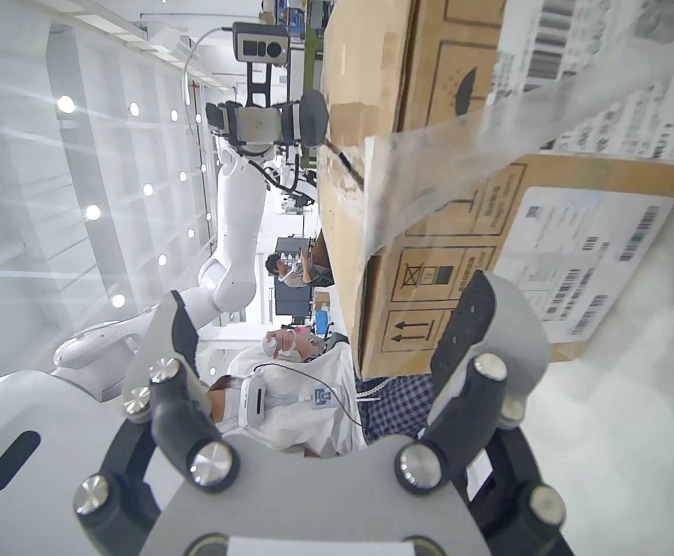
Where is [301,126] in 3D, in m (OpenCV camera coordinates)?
(-0.044, -0.182, 0.326)

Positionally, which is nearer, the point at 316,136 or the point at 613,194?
the point at 613,194

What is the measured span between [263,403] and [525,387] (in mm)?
936

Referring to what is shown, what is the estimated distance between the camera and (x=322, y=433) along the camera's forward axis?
0.890 metres

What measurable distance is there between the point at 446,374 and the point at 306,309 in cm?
509.4

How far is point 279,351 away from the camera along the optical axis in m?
1.002

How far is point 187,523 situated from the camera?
0.153 ft

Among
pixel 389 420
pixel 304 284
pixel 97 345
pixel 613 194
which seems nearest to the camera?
pixel 613 194

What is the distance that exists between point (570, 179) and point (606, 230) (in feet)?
0.158

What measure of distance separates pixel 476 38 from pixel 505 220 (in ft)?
0.290

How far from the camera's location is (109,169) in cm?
413.7

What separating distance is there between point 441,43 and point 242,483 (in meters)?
0.163

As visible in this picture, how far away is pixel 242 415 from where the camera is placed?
84.4cm

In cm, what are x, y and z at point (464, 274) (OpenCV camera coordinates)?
(7.6, -0.2, 16.7)

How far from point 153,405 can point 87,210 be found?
17.998ft

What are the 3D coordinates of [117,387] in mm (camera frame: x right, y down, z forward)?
(-397, 198, 464)

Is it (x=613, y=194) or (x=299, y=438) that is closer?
(x=613, y=194)

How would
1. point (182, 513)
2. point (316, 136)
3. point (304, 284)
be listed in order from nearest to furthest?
point (182, 513)
point (316, 136)
point (304, 284)

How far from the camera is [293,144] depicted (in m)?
0.344

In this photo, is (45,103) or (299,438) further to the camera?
(45,103)

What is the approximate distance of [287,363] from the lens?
38.57 inches

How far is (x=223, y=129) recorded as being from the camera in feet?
0.996

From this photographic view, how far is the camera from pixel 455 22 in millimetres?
106
